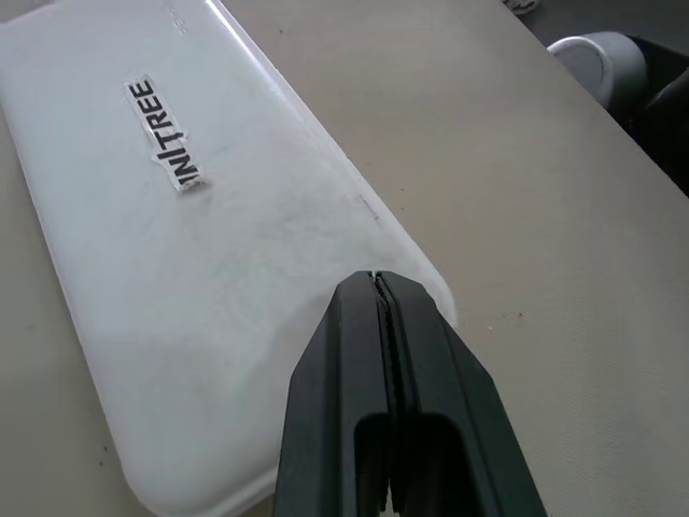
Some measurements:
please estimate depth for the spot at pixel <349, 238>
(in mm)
109 millimeters

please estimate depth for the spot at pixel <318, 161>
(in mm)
121 millimeters

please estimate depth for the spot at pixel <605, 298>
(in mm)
129 millimeters

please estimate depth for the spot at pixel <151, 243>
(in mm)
113 millimeters

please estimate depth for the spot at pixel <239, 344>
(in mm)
99 millimeters

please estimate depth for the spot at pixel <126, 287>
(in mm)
108 millimeters

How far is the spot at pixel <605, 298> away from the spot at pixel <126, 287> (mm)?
139 millimeters

